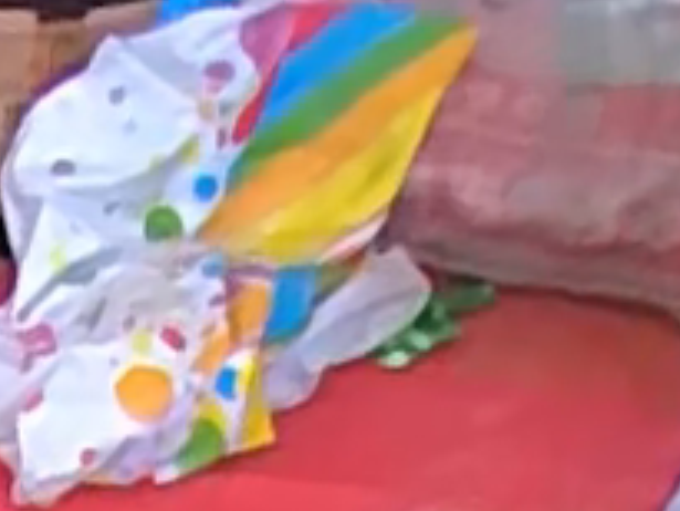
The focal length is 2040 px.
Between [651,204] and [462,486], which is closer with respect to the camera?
[462,486]

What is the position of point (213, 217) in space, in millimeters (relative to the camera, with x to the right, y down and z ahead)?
(-113, -34, 1819)

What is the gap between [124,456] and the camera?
145.1 centimetres

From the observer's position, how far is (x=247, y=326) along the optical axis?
4.869 feet

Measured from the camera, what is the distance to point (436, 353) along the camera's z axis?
1.76 metres

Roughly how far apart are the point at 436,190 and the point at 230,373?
0.48 metres

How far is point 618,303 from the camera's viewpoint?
6.040 feet

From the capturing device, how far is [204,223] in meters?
1.81

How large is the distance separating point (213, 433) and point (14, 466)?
155 millimetres

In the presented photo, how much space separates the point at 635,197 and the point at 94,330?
1.606ft

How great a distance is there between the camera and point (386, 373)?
171.5 cm

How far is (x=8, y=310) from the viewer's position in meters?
1.72

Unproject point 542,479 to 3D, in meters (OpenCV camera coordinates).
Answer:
(0.153, 0.170, 1.554)

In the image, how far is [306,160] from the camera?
194.6 cm

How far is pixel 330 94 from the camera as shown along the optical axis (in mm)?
1844

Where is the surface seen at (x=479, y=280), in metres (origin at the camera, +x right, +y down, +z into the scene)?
(0.129, 0.023, 1.903)

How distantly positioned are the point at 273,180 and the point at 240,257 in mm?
226

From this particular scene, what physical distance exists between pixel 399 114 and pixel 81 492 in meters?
0.54

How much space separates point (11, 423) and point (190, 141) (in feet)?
1.03
